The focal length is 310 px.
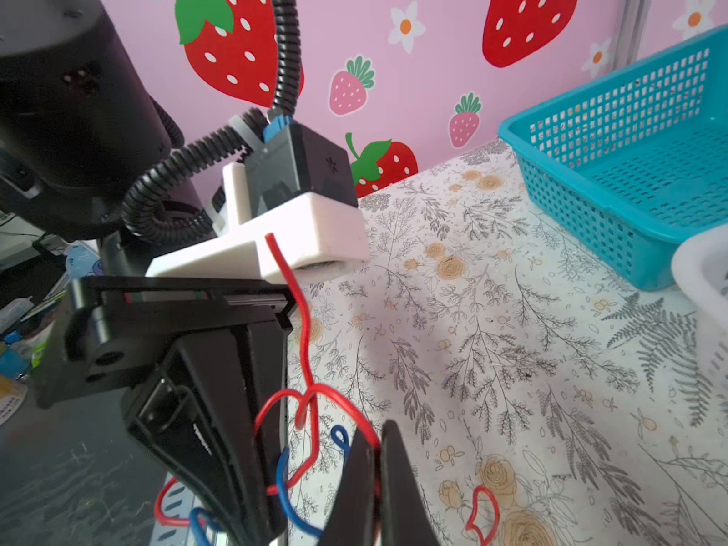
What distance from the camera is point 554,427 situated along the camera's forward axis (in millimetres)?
247

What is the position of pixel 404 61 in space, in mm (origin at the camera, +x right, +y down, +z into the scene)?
(71, -339, 513)

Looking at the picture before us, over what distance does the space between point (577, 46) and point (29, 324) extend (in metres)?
1.111

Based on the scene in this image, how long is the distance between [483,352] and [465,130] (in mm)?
466

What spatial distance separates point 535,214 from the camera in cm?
40.6

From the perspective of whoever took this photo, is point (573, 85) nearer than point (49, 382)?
No

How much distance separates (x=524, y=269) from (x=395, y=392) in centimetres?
20.3

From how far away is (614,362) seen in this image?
261mm

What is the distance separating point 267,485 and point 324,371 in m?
0.234

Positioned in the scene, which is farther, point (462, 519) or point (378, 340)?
point (378, 340)

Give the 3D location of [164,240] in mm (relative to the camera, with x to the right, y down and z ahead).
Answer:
(-90, -14, 144)

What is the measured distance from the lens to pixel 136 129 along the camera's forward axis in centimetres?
14.1

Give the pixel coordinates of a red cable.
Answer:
(310, 393)

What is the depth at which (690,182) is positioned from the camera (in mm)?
352

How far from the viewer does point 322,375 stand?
1.167ft

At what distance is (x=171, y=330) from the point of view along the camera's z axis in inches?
4.66

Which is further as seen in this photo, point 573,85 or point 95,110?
point 573,85

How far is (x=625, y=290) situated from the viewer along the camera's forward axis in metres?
0.298
